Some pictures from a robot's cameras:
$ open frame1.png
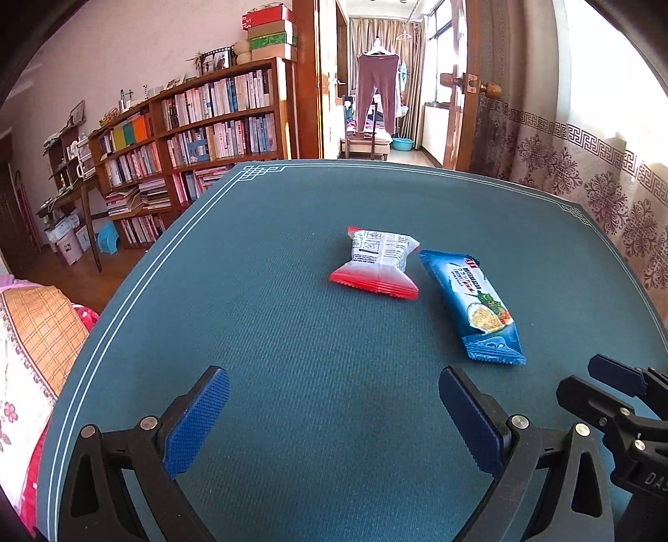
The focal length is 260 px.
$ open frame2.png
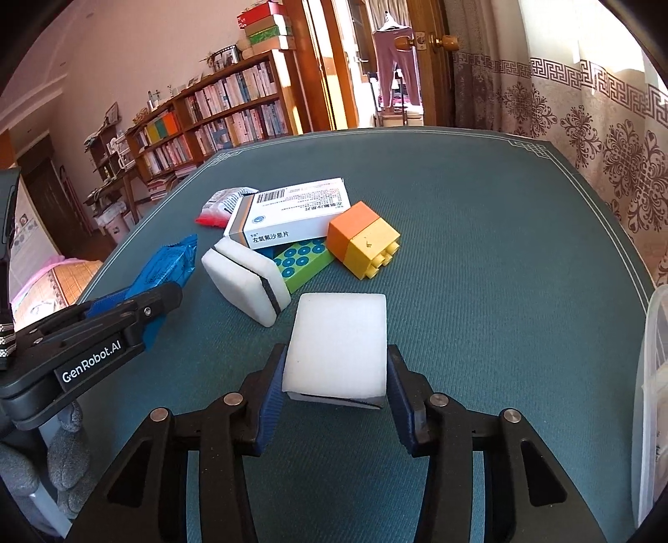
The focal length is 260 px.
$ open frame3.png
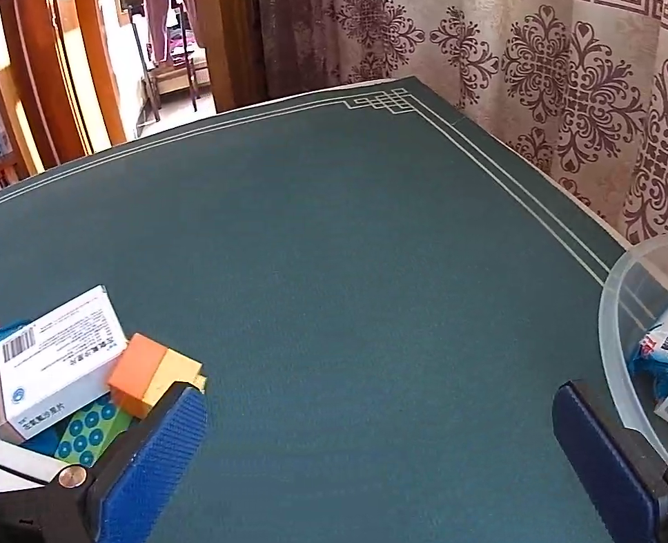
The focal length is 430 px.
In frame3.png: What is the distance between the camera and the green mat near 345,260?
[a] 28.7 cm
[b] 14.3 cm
[a] 28.7 cm
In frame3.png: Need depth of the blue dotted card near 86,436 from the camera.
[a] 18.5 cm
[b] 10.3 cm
[a] 18.5 cm
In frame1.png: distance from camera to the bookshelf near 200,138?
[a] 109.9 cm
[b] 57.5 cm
[a] 109.9 cm
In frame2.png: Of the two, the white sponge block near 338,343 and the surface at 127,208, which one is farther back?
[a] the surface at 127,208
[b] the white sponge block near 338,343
[a] the surface at 127,208
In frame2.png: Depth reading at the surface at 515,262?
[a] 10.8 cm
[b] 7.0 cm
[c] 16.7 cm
[c] 16.7 cm
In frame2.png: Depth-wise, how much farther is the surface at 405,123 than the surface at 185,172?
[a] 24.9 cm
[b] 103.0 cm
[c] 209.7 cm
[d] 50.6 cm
[b] 103.0 cm
